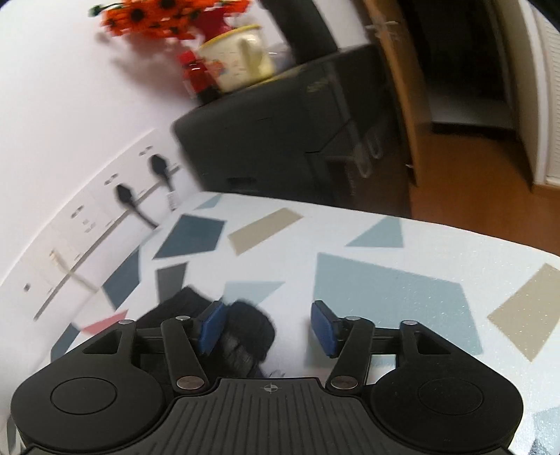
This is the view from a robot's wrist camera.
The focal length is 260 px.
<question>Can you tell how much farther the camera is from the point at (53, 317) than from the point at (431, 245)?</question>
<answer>0.158 metres</answer>
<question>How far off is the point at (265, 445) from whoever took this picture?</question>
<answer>0.038 metres</answer>
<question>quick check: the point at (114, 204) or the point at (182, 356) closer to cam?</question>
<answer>the point at (182, 356)</answer>
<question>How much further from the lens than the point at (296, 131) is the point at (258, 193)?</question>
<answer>0.126 metres</answer>
